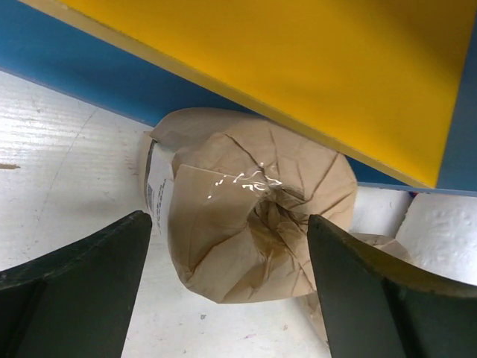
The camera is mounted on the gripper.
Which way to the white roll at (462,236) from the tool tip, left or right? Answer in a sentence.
Pretty sure it's right.
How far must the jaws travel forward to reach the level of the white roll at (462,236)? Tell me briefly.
The white roll at (462,236): 8.0 centimeters.
